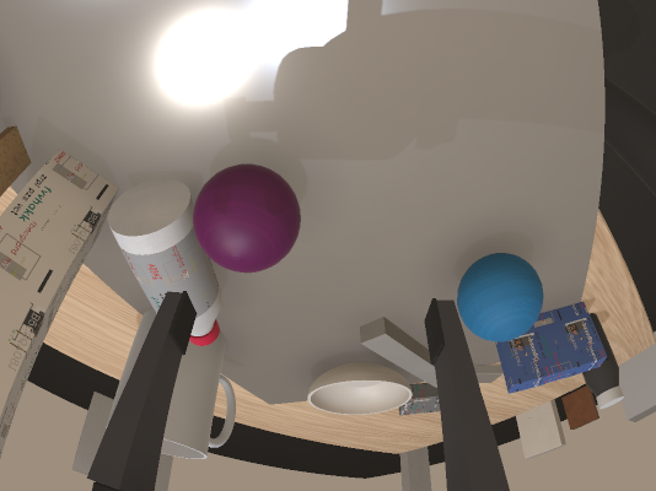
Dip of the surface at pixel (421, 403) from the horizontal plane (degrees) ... 2
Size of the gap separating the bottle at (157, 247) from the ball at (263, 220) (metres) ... 0.005
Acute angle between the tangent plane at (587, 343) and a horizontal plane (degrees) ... 90
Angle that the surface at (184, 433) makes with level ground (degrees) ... 90
